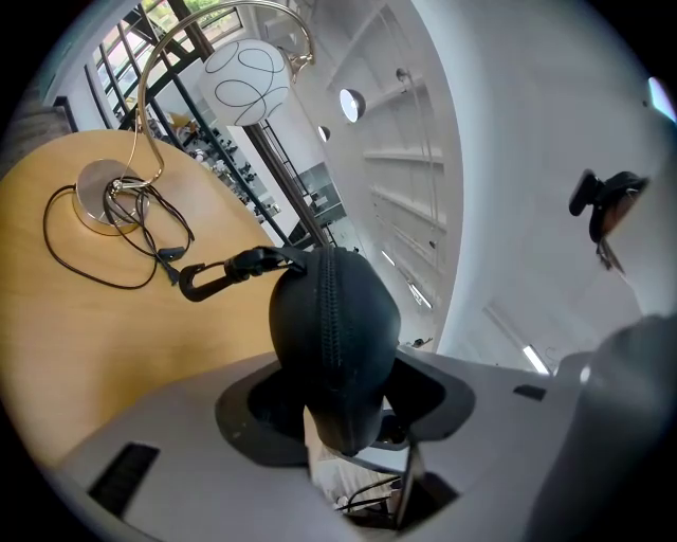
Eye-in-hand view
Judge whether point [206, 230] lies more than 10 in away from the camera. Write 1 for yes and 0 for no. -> 1
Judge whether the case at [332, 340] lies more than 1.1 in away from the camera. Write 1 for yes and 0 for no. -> 1
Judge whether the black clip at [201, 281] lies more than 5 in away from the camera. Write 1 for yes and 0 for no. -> 1
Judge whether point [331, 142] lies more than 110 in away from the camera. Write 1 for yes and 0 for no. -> 1
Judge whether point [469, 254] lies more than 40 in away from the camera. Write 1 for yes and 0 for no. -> 1
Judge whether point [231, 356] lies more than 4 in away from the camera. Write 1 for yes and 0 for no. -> 1
